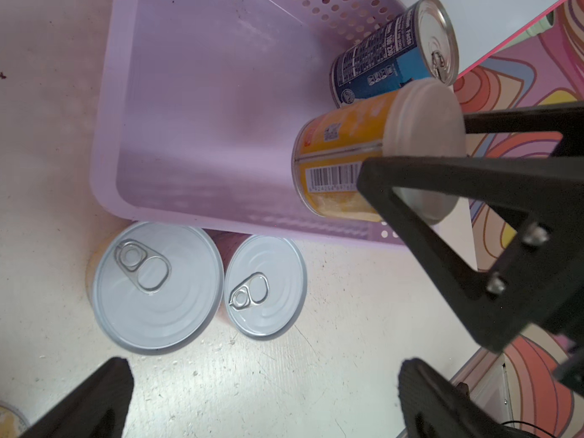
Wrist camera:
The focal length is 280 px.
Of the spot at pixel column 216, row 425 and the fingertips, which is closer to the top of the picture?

the fingertips

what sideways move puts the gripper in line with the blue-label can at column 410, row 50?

5.6 inches right

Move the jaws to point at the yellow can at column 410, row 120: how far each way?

2.7 inches right; 2.6 inches up

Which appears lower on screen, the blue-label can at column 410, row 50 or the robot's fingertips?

the robot's fingertips

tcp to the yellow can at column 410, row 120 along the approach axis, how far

2.9 inches

